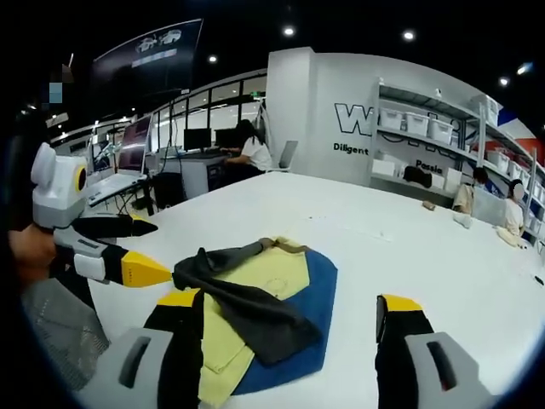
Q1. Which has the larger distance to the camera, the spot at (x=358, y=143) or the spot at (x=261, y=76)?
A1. the spot at (x=261, y=76)

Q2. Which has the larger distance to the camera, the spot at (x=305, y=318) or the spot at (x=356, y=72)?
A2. the spot at (x=356, y=72)

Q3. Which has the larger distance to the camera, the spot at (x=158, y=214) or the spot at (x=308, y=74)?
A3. the spot at (x=308, y=74)

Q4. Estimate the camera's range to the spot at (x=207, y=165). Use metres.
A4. 2.0 metres

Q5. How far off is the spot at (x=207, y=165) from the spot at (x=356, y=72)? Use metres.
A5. 2.5 metres

